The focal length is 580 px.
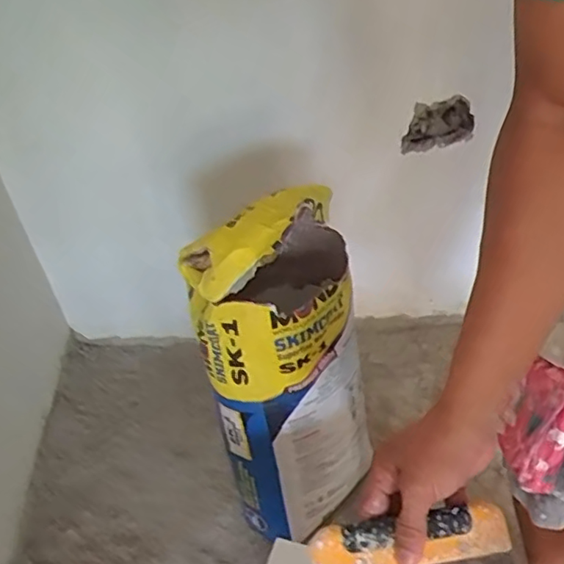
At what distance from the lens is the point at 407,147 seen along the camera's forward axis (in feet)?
3.701

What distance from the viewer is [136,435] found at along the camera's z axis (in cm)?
126.4

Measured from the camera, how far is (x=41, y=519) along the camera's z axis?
1.128 metres

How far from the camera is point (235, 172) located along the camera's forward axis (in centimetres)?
107.6

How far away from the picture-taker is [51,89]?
2.308 feet

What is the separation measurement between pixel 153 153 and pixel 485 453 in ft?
3.182

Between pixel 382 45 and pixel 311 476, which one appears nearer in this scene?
pixel 311 476

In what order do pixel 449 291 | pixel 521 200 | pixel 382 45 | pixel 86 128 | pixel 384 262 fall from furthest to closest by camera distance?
pixel 449 291 > pixel 384 262 > pixel 382 45 > pixel 86 128 > pixel 521 200

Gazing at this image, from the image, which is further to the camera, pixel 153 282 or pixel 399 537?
pixel 153 282

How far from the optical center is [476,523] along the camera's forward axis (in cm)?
43.5

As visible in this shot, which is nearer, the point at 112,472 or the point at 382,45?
the point at 382,45

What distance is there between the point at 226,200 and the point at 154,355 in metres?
0.524

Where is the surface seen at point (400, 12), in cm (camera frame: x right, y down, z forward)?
(21.9, -49.7, 107.7)

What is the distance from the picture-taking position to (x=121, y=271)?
1.286m

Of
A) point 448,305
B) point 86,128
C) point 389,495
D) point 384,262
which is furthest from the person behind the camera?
point 448,305

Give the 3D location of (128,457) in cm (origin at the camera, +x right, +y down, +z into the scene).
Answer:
(-32.5, 37.0, 123.4)

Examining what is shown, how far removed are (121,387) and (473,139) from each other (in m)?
0.933

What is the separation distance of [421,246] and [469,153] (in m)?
0.199

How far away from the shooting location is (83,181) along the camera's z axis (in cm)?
94.5

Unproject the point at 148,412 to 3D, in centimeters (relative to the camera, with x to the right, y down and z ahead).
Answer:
(-29.9, 29.3, 131.0)

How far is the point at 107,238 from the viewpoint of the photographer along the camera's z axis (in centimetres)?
115.1

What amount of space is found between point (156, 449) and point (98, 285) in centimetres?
36.8

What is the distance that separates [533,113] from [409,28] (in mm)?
786
